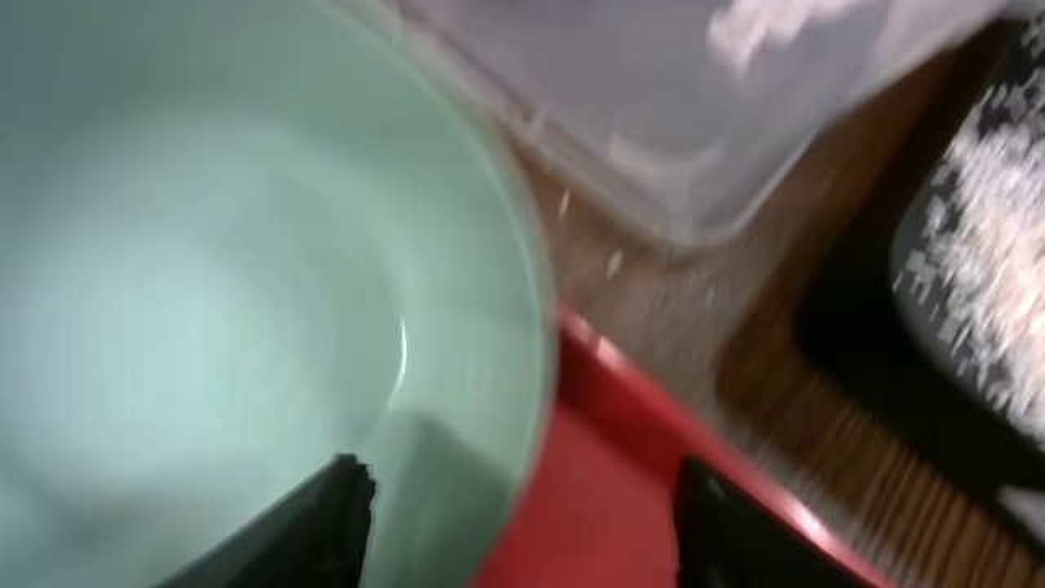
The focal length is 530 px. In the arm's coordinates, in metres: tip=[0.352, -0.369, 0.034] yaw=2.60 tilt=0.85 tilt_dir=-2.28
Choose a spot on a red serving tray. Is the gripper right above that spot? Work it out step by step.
Red serving tray: pixel (590, 536)
Going straight down, the gripper lands at: (490, 489)
Offset right in the image ≈ 0.026 m
Offset up in the image ≈ -0.011 m
Image right, in the arm's axes = (cos(yaw), sin(yaw)) = (cos(2.60), sin(2.60)) = (-0.857, 0.516)
Image up, in the arm's axes = (-sin(yaw), cos(yaw)) = (-0.516, -0.857)
Move = offset right · image right + offset up · image up = 0.026 · (-0.857, 0.516) + (-0.011) · (-0.516, -0.857) = (-0.017, 0.023) m
Target = tip + move = (0.352, -0.369) + (-0.017, 0.023) = (0.335, -0.346) m
Length of the move = √((-0.017)² + 0.023²) = 0.029 m
Lined up (within 0.02 m)? 0.029 ≥ 0.02, so no
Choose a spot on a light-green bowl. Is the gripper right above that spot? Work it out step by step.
Light-green bowl: pixel (273, 285)
Going straight down, the gripper lands at: (490, 489)
Offset right in the image ≈ -0.054 m
Offset up in the image ≈ 0.043 m
Image right, in the arm's axes = (cos(yaw), sin(yaw)) = (cos(2.60), sin(2.60)) = (-0.857, 0.516)
Image up, in the arm's axes = (-sin(yaw), cos(yaw)) = (-0.516, -0.857)
Move = offset right · image right + offset up · image up = -0.054 · (-0.857, 0.516) + 0.043 · (-0.516, -0.857) = (0.024, -0.065) m
Target = tip + move = (0.352, -0.369) + (0.024, -0.065) = (0.376, -0.434) m
Length of the move = √(0.024² + (-0.065)²) = 0.069 m
Lined up (within 0.02 m)? 0.069 ≥ 0.02, so no
